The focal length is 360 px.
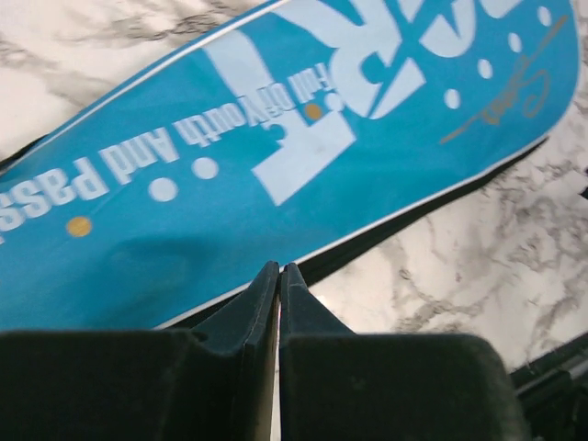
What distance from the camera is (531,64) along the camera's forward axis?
1.189 ft

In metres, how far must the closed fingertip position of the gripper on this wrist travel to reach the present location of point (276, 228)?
0.055

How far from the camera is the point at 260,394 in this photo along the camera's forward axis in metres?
0.066

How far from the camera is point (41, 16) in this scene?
185 millimetres

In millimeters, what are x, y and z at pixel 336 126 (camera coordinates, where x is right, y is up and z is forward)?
(26, 64, 235)

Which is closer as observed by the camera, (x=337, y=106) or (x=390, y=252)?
(x=337, y=106)

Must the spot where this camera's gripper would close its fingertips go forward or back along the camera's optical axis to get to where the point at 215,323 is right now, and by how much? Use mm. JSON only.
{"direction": "back", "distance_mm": 65}

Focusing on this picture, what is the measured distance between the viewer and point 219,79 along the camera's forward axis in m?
0.201

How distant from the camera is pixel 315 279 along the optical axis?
0.822 ft

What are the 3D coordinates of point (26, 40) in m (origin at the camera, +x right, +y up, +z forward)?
(-0.137, 0.094, 0.181)

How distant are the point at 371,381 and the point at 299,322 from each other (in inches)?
2.18

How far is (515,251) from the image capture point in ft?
1.242

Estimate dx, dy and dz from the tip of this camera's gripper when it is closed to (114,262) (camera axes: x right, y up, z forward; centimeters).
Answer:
(-8.0, 0.1, 2.0)

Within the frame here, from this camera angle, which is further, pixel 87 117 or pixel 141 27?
pixel 141 27

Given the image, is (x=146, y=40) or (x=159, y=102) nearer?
(x=159, y=102)

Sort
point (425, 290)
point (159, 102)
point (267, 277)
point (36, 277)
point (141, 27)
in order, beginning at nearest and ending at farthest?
1. point (267, 277)
2. point (36, 277)
3. point (159, 102)
4. point (141, 27)
5. point (425, 290)

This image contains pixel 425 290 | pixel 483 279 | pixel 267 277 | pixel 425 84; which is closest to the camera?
pixel 267 277

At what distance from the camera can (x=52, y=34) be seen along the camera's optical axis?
0.613 feet

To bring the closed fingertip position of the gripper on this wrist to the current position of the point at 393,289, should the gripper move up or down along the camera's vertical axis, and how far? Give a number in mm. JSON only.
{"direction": "down", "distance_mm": 34}

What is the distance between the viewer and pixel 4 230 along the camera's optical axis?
15.6 cm

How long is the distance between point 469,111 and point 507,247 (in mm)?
155

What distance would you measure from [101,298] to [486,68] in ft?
1.154

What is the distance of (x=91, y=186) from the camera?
0.167 metres

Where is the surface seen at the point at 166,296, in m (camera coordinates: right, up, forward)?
(-0.065, -0.036, 0.180)

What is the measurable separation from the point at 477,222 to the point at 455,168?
0.263 ft

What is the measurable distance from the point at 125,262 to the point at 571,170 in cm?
51.9

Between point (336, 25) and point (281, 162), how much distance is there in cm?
11.2
